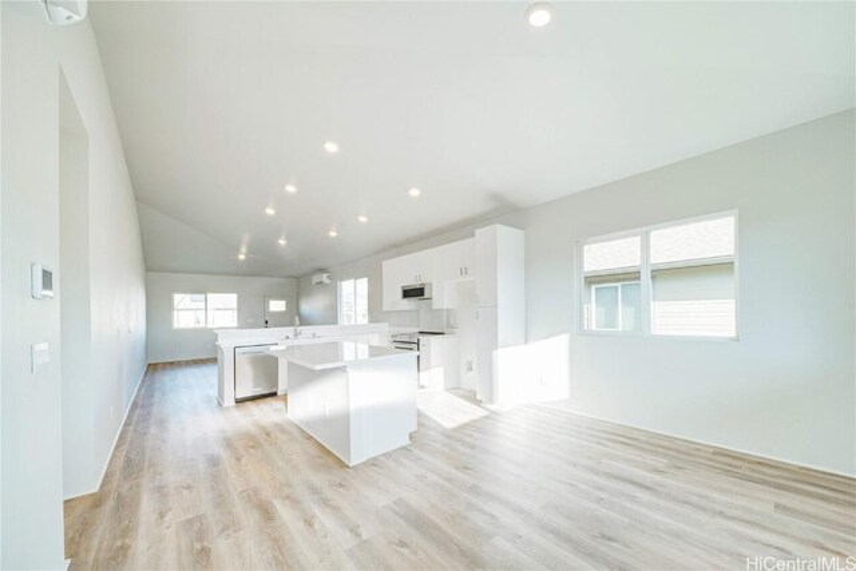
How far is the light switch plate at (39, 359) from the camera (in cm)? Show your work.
Edges: (39, 342), (39, 371)
Physical span ≈ 11.1 cm
Apparent span = 371 - 342 = 29 px
Focal length ≈ 350 px
Depth = focal length · physical span / apparent span = 350 · 11.1 / 29 = 134.0 cm
